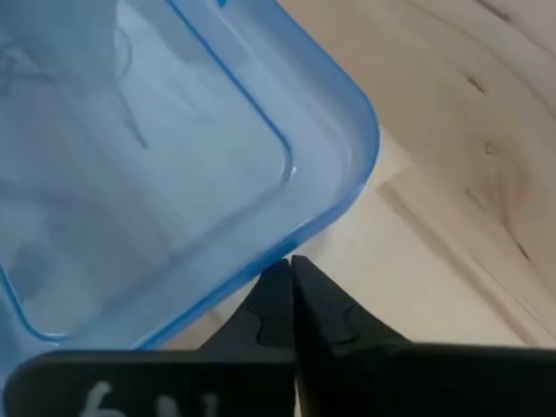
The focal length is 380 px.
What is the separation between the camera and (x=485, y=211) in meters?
0.157

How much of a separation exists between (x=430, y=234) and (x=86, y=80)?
6.66 inches

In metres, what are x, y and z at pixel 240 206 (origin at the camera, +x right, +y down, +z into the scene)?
(-0.016, -0.001, 0.156)

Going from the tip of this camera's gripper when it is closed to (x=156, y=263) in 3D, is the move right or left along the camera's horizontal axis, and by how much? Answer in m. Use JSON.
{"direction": "left", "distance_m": 0.050}

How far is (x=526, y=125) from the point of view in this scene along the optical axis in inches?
6.68

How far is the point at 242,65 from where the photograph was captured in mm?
177

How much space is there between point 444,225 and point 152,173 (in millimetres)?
122

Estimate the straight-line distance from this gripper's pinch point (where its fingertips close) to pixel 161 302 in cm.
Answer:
5.9

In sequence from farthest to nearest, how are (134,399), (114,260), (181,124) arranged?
(181,124), (114,260), (134,399)

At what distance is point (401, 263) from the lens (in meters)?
0.149

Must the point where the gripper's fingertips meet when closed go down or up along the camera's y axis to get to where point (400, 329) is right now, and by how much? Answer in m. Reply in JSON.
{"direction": "down", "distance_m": 0.025}

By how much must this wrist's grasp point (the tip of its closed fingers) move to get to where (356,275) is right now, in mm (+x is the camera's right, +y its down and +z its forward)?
(28, 6, 38)

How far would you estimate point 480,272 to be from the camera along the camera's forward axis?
0.487ft

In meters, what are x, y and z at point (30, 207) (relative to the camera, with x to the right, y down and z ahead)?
(-0.106, 0.000, 0.153)

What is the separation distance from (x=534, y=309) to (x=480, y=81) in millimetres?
100

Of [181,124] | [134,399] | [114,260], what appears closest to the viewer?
[134,399]

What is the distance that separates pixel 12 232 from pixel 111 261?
4.6 centimetres

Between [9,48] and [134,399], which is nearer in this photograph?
[134,399]

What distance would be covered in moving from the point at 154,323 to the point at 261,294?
0.077 meters

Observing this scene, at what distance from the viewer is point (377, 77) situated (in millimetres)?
179

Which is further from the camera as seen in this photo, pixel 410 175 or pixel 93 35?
pixel 93 35

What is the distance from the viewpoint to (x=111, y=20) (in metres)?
0.184

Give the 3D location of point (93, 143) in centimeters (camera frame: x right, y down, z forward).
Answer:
(-8.4, -3.0, 16.5)

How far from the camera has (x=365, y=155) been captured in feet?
0.541

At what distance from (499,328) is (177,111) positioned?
15.6 cm

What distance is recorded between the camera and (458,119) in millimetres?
171

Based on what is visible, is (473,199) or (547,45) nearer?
(473,199)
